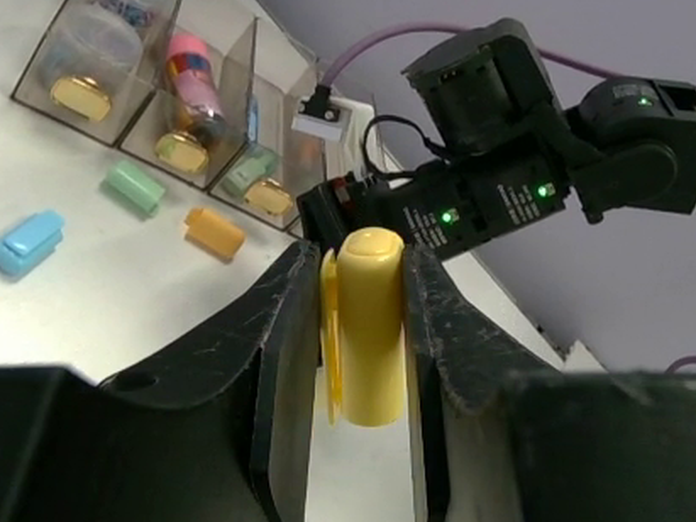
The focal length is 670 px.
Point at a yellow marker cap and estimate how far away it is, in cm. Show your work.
Pixel: (370, 336)
Endpoints: (369, 227), (372, 426)
Size in pixels = √((372 - 369)² + (426 - 227)²) = 199 px
Real size ≈ 4.4 cm
Distance = focal length × real size / size in pixels = 670 × 4.4 / 199 = 14.8 cm
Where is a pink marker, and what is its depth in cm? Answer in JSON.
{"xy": [192, 72], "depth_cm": 56.0}
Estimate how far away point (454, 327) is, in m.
0.09
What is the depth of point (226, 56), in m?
0.67
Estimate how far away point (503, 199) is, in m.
0.39
